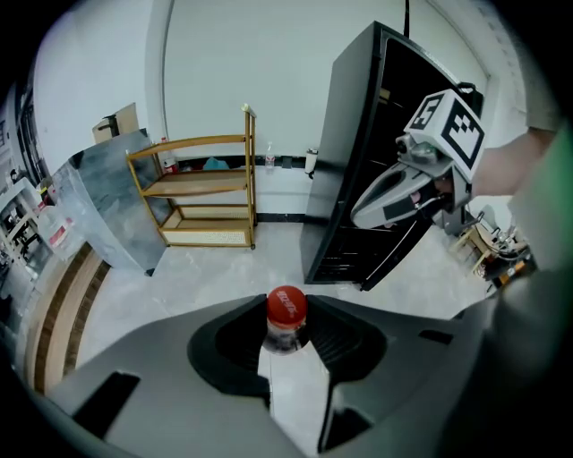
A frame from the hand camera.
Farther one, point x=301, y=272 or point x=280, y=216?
point x=280, y=216
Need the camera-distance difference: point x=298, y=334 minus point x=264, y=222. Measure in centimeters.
-107.7
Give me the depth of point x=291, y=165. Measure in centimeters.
108.4
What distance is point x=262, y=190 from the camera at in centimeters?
97.1
